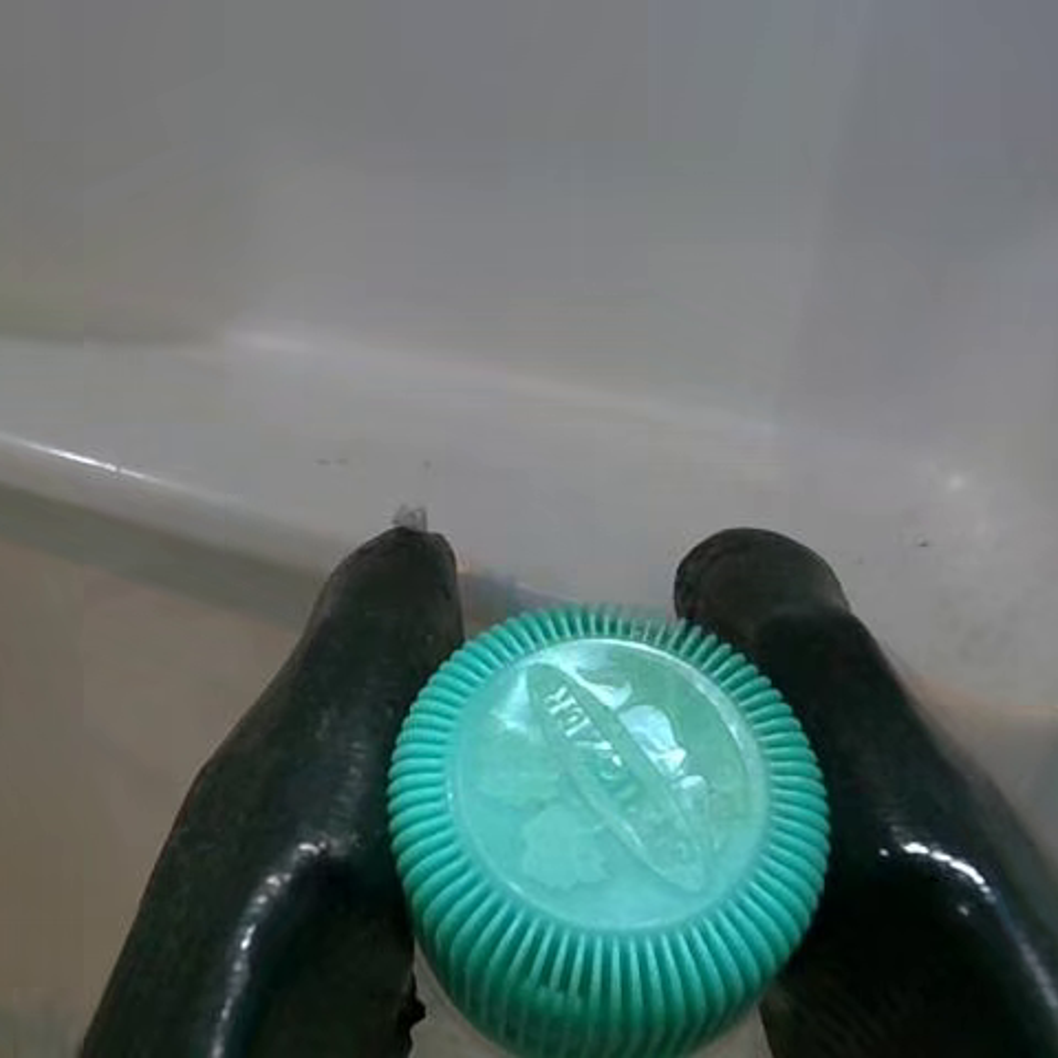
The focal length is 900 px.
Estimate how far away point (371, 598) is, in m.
0.08
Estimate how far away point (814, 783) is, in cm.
6.3
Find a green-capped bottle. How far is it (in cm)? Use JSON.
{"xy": [609, 827], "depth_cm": 6.2}
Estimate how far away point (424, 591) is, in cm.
8.0
